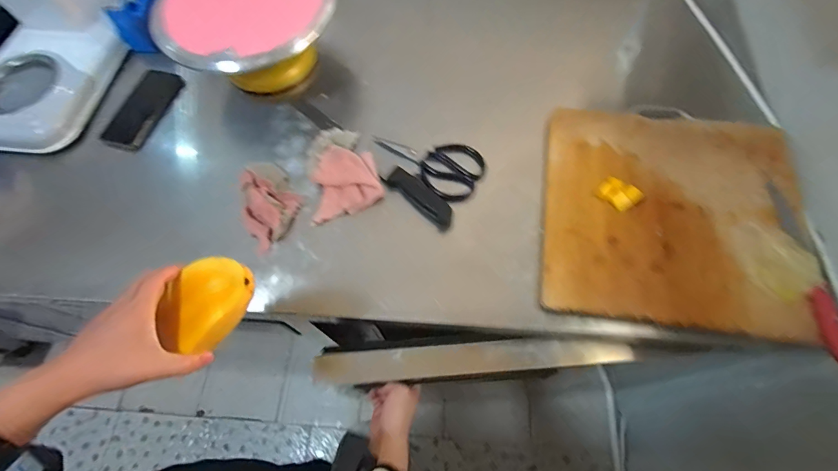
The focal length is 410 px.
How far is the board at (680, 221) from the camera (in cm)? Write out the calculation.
Edges: (540, 276), (823, 278)
Physical span across the view ≈ 40.8 cm
Span in pixels = √((823 - 540)² + (278 - 276)²) = 283 px
Depth = focal length × physical span / span in pixels = 410 × 40.8 / 283 = 59.1 cm
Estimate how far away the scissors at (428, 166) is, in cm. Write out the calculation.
Edges: (379, 137), (457, 202)
Physical span across the view ≈ 16.7 cm
Span in pixels = √((457 - 379)² + (202 - 137)²) = 102 px
Depth = focal length × physical span / span in pixels = 410 × 16.7 / 102 = 67.1 cm
